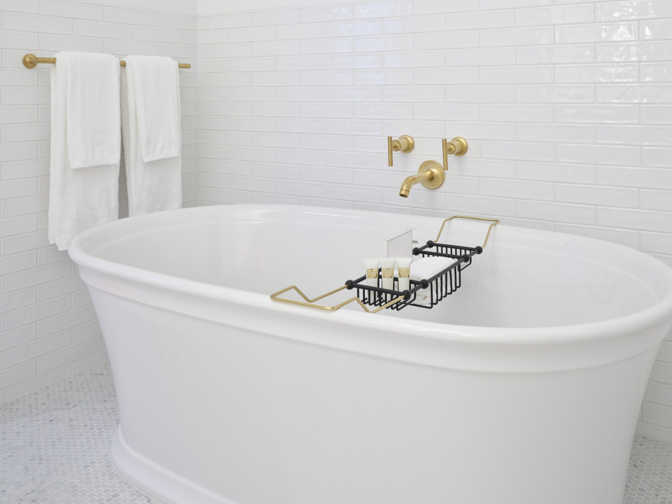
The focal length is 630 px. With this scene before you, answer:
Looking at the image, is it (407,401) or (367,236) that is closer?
(407,401)

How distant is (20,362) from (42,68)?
1.21m

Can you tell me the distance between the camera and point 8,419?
2497 mm

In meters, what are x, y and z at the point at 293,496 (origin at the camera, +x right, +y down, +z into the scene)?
(-0.11, 0.65, 1.69)

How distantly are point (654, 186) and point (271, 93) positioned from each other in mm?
1749

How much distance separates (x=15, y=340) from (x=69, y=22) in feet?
4.40

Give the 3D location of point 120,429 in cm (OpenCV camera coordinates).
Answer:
(-74, 61, 219)

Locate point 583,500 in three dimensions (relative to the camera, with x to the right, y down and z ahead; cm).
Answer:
(57, 57, 146)

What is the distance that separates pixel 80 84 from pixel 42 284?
0.85m

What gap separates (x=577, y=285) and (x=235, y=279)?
1.39 meters

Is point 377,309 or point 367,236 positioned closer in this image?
point 377,309

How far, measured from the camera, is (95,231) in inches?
89.1

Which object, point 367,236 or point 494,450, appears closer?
point 494,450

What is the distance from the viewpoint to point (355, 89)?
279 cm

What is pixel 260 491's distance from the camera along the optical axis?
1.76 metres

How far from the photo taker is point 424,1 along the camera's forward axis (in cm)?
255

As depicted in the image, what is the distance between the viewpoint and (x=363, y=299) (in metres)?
1.97

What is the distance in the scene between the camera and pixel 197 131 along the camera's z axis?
10.9 feet

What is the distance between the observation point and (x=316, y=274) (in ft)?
8.60

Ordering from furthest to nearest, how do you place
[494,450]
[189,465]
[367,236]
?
[367,236], [189,465], [494,450]

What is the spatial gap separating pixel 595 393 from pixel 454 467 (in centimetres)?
35

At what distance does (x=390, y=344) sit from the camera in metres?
1.37

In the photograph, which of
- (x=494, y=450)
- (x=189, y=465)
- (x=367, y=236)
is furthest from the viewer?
(x=367, y=236)
